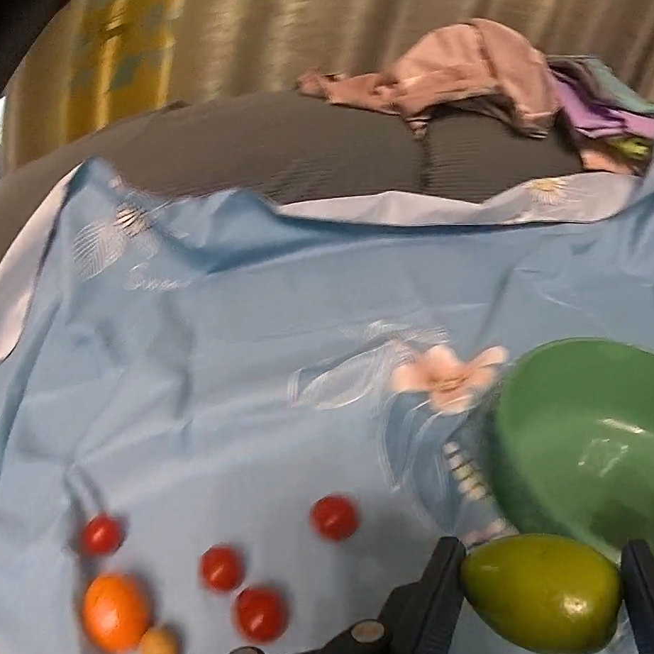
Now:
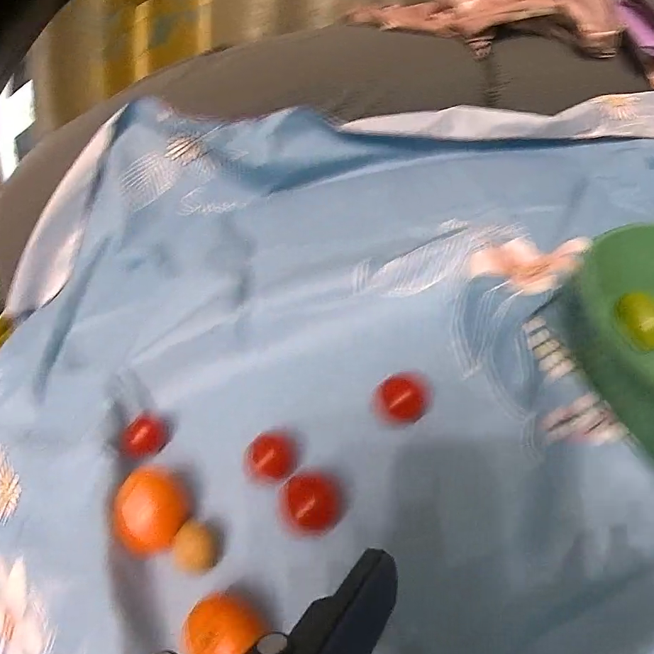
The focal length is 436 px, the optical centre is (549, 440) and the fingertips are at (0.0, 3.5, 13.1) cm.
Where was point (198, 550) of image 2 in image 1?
[163, 653]
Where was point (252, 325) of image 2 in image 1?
[195, 432]
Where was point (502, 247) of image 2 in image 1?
[426, 356]
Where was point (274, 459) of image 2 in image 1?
[224, 573]
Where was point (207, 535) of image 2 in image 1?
[169, 639]
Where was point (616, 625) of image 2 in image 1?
out of view
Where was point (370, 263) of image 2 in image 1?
[303, 373]
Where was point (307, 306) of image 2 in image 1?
[246, 416]
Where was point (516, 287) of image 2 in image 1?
[436, 406]
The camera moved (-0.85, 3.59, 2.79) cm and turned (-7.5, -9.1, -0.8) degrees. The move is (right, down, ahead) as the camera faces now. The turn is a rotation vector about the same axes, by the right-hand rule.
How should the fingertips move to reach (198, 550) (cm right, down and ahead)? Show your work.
Match in image 1: (163, 653)
Lens distortion: too large to triangulate
Depth by eye ≈ 15.3 cm
Right of the camera ≈ -16.8 cm
Down from the camera ≈ 5.3 cm
Offset = (right, down, depth) − fingertips = (-16.8, 5.3, 15.3) − (0.0, 3.5, 13.1) = (-16.8, 1.8, 2.2) cm
Between the fingers? no
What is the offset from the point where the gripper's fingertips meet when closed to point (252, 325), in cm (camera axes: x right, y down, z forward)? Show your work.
Match in image 1: (195, 432)
Lens distortion: too large to triangulate
Depth by eye ≈ 23.0 cm
Right of the camera ≈ -19.4 cm
Down from the camera ≈ -7.5 cm
Offset = (right, down, depth) − fingertips = (-19.4, -7.5, 23.0) − (0.0, 3.5, 13.1) = (-19.4, -11.0, 9.9) cm
Between the fingers? no
